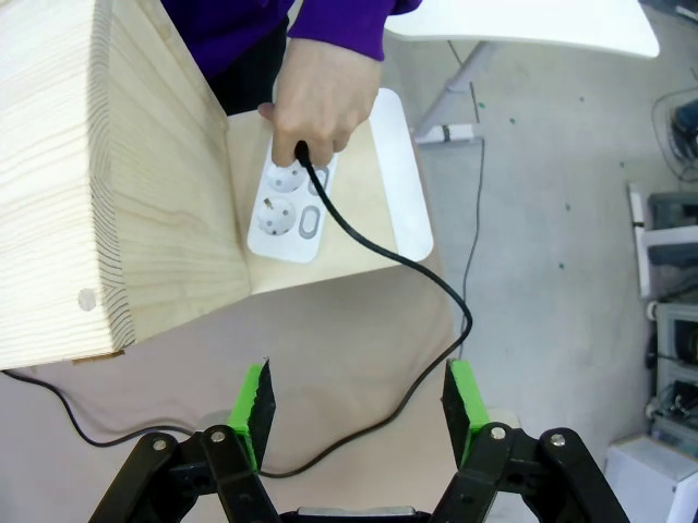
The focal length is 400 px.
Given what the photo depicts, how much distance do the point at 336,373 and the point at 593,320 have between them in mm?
1441

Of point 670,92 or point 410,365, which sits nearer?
point 410,365

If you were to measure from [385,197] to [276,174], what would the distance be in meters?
0.118

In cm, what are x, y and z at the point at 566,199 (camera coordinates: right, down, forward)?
(89.0, -29.2, 143.9)

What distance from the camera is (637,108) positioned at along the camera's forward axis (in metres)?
1.477

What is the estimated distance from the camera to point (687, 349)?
4.028 feet

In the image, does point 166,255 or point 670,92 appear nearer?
point 166,255

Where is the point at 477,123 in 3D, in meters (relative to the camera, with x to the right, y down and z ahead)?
(0.496, -0.573, 1.411)

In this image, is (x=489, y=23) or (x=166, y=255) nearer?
(x=166, y=255)

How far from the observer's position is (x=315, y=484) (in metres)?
0.462

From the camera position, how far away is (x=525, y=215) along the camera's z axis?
4.673 feet

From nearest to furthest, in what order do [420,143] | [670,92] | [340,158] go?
[340,158] < [420,143] < [670,92]

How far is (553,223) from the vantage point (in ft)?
4.702

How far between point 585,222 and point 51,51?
1.738 meters

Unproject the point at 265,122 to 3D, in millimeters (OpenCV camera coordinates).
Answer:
(-93, -165, 413)

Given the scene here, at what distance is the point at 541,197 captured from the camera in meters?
1.429

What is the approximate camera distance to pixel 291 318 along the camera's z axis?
45.9cm

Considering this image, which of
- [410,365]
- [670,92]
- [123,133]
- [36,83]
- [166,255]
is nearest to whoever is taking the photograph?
[36,83]

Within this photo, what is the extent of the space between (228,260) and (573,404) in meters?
1.638

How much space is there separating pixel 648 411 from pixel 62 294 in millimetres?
2148

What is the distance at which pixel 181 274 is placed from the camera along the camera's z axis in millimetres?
204

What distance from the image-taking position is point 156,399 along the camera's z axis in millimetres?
446

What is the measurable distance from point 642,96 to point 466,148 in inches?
45.12
